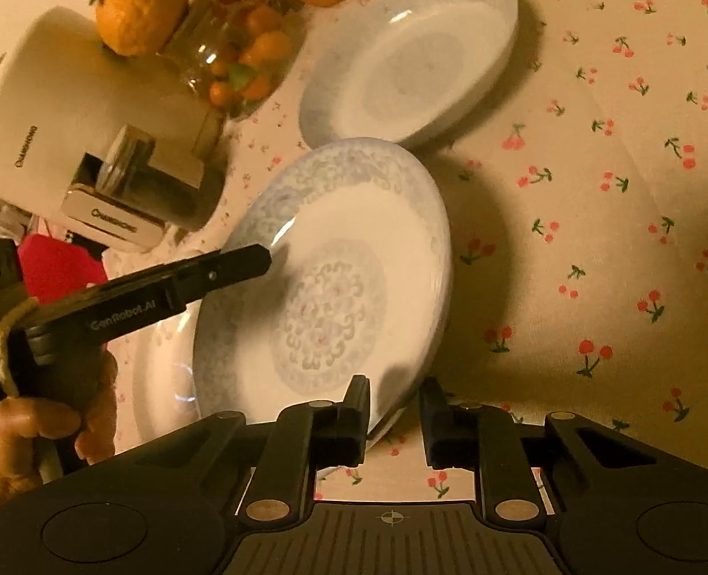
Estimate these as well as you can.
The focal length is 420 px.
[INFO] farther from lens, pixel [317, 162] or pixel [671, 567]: pixel [317, 162]
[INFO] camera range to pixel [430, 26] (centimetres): 26.9
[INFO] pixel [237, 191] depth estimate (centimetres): 38.2
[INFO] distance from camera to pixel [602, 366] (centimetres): 14.1
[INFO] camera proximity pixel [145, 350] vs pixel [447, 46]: pixel [447, 46]
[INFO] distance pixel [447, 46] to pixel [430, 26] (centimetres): 3.8
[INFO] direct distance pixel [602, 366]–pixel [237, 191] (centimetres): 33.8
